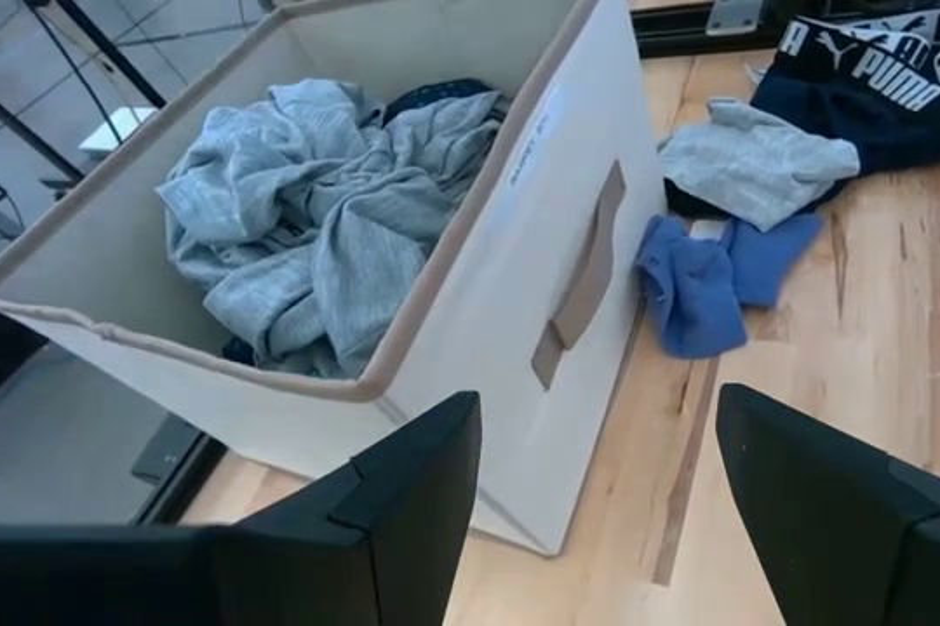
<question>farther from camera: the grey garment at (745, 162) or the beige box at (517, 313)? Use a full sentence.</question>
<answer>Between the grey garment at (745, 162) and the beige box at (517, 313), the object deeper in the scene is the grey garment.</answer>
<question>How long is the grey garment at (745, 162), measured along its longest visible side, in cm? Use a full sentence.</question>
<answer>Based on the photo, the length of the grey garment at (745, 162) is estimated at 13.5 cm.</answer>
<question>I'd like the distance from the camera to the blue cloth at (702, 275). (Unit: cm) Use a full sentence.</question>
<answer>The camera sees the blue cloth at (702, 275) at a depth of 38.3 cm.</answer>
